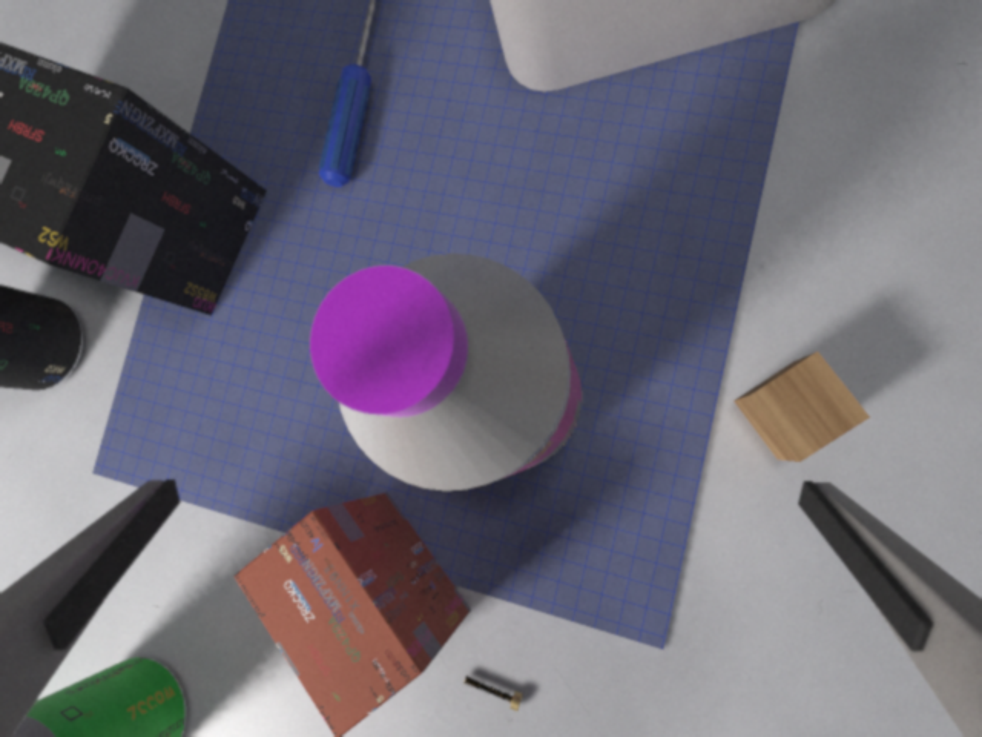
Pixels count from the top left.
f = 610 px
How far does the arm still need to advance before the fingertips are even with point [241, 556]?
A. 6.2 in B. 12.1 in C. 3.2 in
A. 6.2 in
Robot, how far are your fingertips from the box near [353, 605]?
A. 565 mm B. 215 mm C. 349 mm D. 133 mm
D. 133 mm
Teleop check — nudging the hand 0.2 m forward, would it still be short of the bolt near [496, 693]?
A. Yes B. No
B. No
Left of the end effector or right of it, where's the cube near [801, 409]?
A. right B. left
A. right
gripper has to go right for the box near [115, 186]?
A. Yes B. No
B. No
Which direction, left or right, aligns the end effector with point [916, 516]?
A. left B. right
B. right
